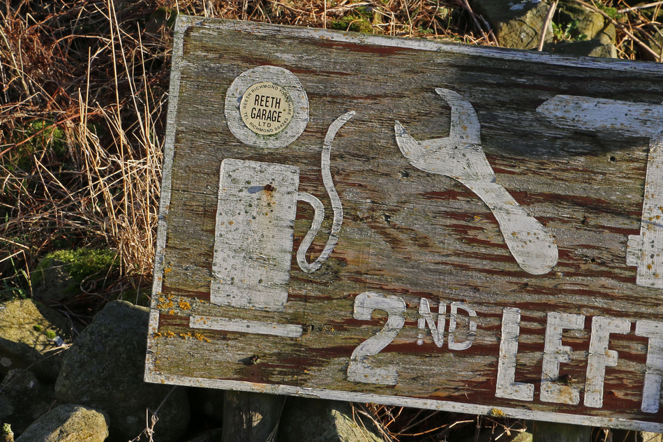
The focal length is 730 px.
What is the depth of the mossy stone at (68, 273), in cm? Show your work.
Edge pixels: (30, 280), (116, 267)
Physical size ≈ 32.9 cm
Apparent size = √((116 − 30)² + (280 − 267)²) = 87 px
Depth = focal length × physical size / apparent size = 730 × 32.9 / 87 = 276.1 cm
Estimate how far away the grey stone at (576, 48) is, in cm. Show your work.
Edge pixels: (544, 46), (616, 49)
Physical size ≈ 35.1 cm
Apparent size = √((616 − 544)² + (49 − 46)²) = 72 px
Depth = focal length × physical size / apparent size = 730 × 35.1 / 72 = 355.9 cm
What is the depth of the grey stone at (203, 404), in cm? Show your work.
Edge pixels: (215, 389), (215, 425)
Physical size ≈ 11.8 cm
Apparent size = 425 − 389 = 36 px
Depth = focal length × physical size / apparent size = 730 × 11.8 / 36 = 239.3 cm
